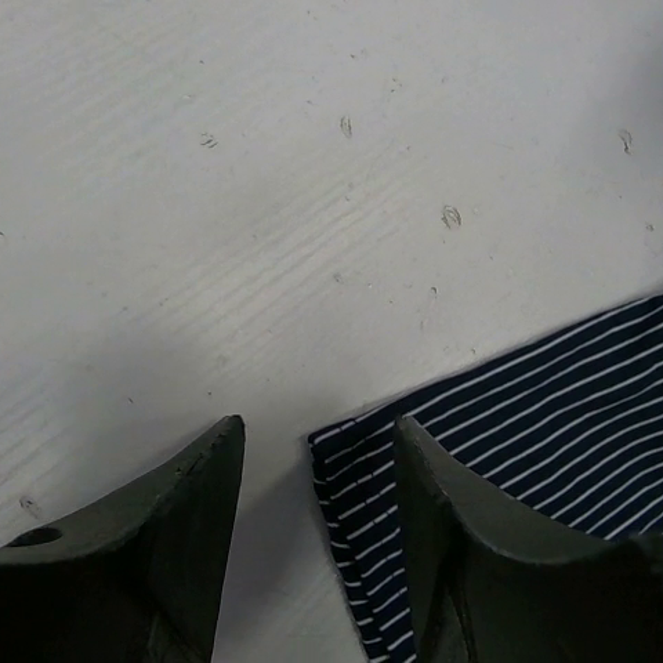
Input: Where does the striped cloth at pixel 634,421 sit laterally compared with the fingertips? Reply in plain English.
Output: The left-right offset of the striped cloth at pixel 634,421 with respect to the end effector is 114 mm right.
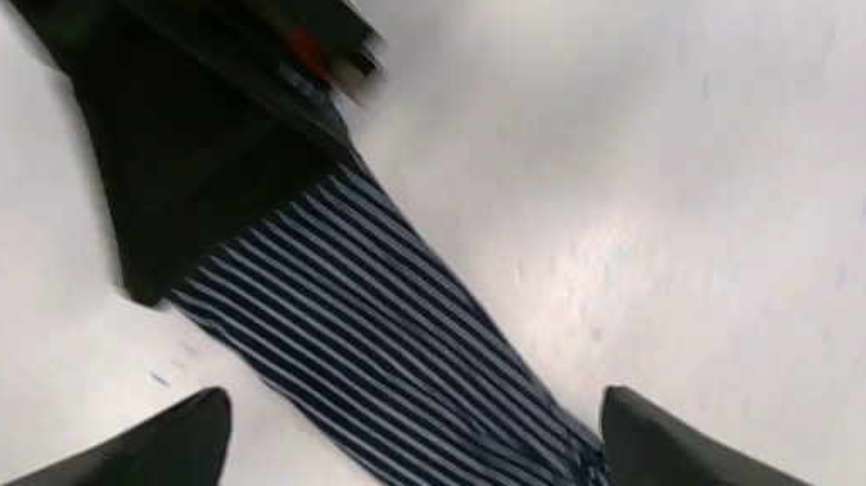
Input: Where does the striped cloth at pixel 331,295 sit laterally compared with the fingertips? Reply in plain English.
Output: The left-right offset of the striped cloth at pixel 331,295 with respect to the end effector is 46 mm left.
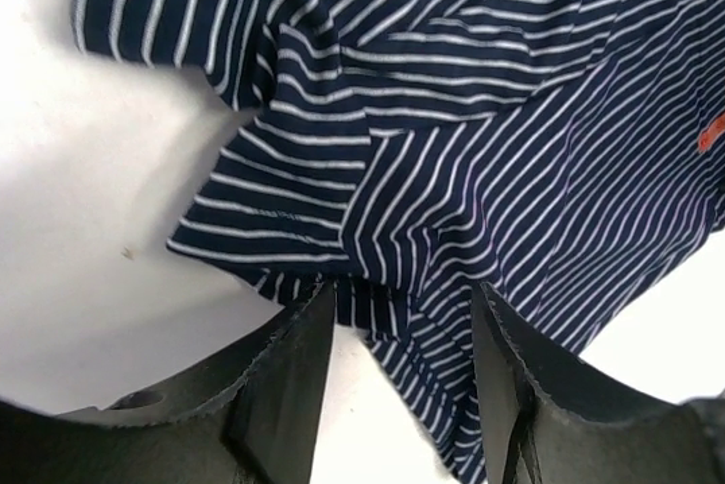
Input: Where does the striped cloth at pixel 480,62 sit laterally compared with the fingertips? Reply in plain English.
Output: The left-right offset of the striped cloth at pixel 480,62 with respect to the end effector is 24 mm right.
